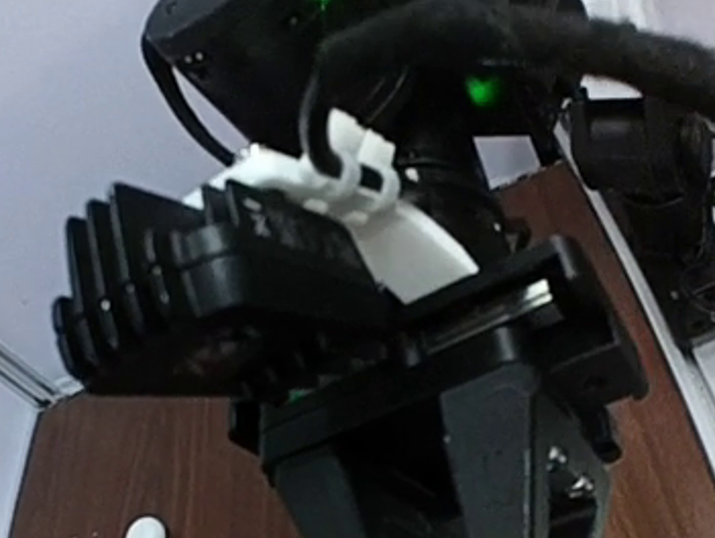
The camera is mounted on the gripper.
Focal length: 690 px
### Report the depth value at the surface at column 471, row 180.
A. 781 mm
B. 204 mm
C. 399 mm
B.

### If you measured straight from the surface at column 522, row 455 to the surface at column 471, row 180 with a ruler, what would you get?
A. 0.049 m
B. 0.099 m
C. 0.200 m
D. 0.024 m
B.

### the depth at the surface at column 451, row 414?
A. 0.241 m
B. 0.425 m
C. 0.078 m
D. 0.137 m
D.

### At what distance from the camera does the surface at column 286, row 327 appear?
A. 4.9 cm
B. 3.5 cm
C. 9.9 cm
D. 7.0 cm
C.

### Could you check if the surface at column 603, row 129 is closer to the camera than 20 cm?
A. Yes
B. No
B.

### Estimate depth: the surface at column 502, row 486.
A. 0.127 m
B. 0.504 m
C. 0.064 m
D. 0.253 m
A.

